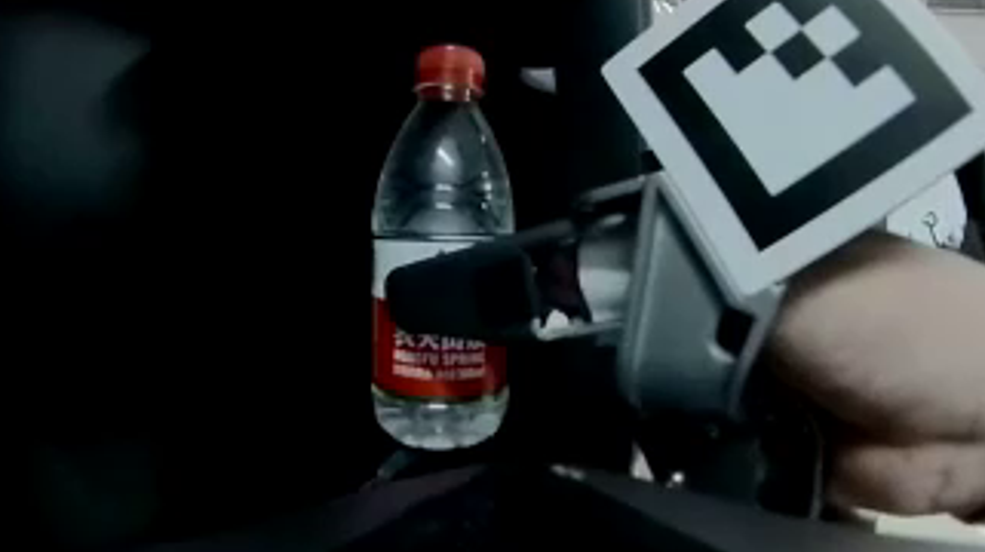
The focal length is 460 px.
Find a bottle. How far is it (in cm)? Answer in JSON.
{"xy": [443, 185], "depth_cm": 19.7}
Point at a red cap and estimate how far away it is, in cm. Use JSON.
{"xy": [443, 65], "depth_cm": 20.3}
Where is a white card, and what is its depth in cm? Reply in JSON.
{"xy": [805, 93], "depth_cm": 9.9}
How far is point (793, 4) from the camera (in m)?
0.101
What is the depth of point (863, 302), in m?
0.103
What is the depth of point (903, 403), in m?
0.100
